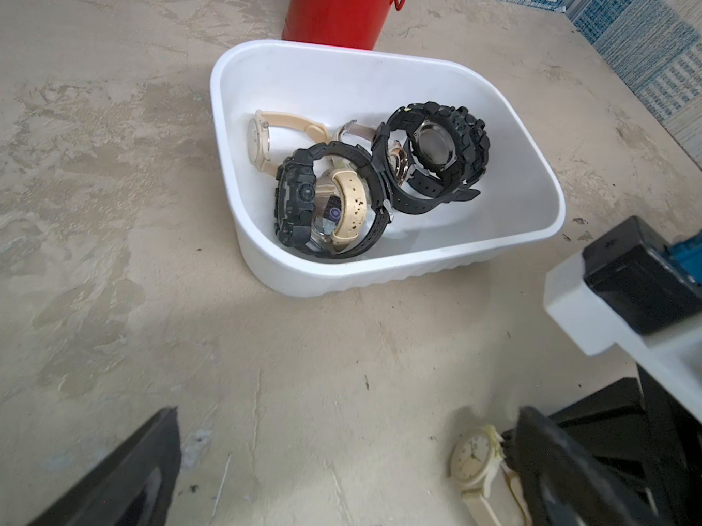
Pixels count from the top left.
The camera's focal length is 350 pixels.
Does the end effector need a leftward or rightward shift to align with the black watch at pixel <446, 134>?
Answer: right
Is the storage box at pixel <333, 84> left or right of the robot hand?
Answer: left
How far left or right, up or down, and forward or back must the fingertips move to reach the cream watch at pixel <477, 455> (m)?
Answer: 0.071 metres right, 0.105 metres down, 0.055 metres forward
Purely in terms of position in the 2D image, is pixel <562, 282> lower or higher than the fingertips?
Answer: higher
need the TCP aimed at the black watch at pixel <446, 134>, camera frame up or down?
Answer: up
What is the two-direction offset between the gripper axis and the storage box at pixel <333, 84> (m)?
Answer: 0.013 metres left, 0.057 metres up
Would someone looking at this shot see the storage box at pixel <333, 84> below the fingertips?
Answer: no
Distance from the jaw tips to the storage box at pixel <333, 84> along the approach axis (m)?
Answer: 0.223 metres
